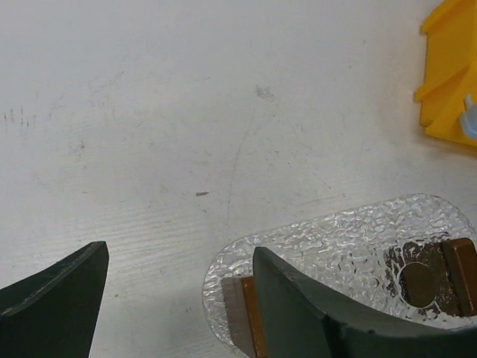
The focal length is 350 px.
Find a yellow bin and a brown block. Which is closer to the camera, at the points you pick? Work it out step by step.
Yellow bin: pixel (446, 94), depth ≈ 33.5 cm
Brown block: pixel (240, 299), depth ≈ 25.7 cm
Compare the depths: 25.7 < 33.5
Closer: brown block
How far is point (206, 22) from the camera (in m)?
0.377
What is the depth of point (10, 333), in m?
0.073
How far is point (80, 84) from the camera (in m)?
0.349
